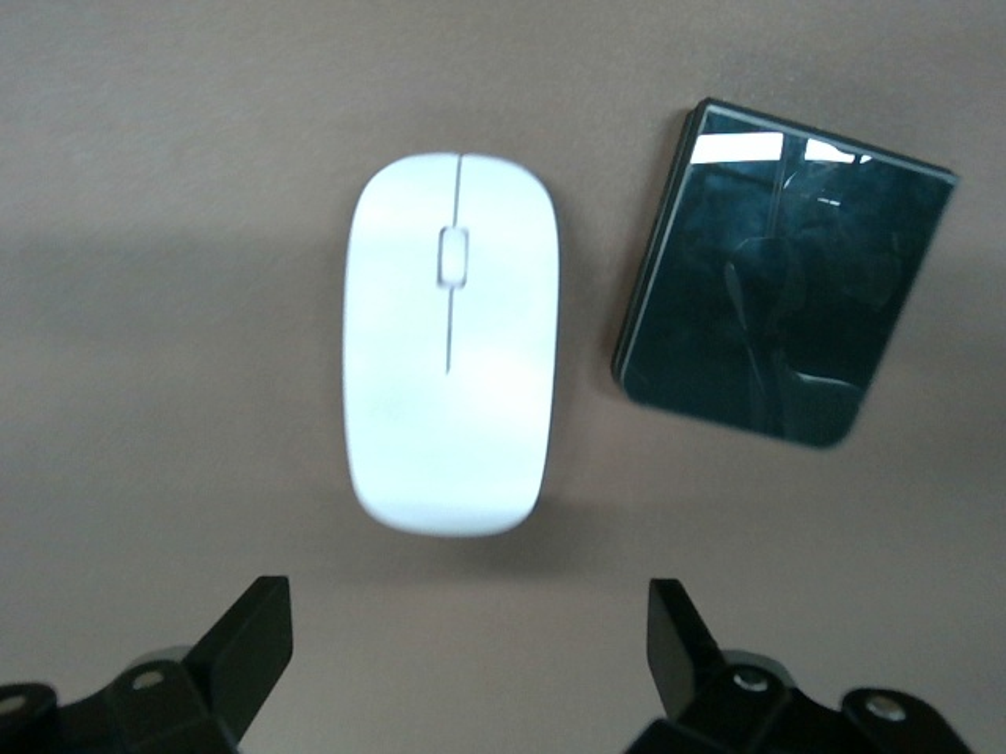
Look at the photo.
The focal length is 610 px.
[request] To line the black phone up horizontally with the mouse in the image, which way should it slide, left or right?
[reply] left
[request] If the black phone started tipping sideways toward the mouse, which side of the black phone, right or left as the camera sees it, would need a brace?
[reply] left
